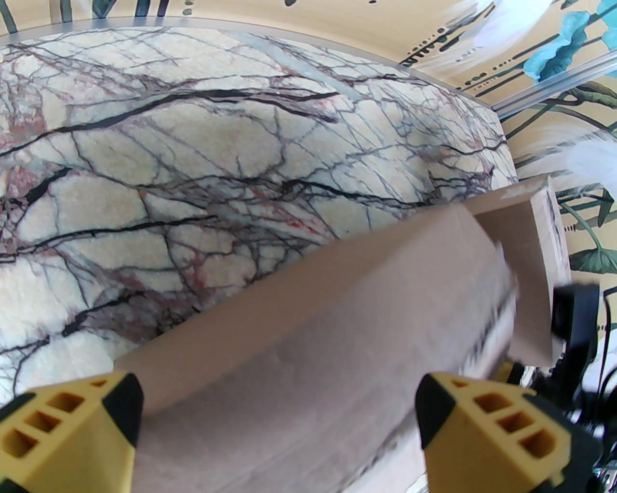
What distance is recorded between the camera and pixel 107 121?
0.816ft

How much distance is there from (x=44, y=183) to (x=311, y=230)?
26.0cm

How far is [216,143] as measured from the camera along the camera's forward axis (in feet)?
0.960

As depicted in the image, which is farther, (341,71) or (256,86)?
(341,71)

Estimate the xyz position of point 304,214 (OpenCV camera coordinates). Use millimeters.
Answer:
(24, -22, 322)

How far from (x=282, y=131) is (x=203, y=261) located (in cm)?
15.9

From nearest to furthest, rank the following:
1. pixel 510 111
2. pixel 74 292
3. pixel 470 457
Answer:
pixel 470 457 → pixel 74 292 → pixel 510 111

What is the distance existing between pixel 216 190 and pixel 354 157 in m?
0.172

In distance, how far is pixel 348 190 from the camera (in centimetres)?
35.2

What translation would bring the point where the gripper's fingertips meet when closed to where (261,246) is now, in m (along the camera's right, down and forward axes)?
(-0.012, -0.037, 0.204)

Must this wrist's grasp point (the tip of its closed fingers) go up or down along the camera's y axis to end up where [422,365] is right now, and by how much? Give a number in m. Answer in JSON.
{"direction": "down", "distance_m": 0.019}

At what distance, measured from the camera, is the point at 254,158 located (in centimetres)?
30.8

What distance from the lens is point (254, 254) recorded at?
29.2 centimetres

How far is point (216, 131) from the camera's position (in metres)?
0.295

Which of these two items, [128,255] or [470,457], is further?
[128,255]

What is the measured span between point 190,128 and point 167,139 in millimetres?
25

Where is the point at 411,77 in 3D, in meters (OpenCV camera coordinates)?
(0.226, -0.274, 0.466)

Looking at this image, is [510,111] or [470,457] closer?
[470,457]

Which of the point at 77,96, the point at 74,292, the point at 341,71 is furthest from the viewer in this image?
the point at 341,71

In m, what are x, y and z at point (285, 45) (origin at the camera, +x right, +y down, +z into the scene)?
(0.007, -0.244, 0.355)

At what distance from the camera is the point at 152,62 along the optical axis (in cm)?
27.5

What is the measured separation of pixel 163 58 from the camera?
281 mm

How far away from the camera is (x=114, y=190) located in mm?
244

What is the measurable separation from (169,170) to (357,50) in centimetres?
35.2

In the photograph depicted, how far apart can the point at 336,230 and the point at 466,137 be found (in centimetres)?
39.3

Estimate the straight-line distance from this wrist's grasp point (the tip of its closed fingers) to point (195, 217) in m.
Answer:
0.204

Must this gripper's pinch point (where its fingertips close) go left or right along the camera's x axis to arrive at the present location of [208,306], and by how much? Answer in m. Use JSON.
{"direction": "left", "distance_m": 0.055}
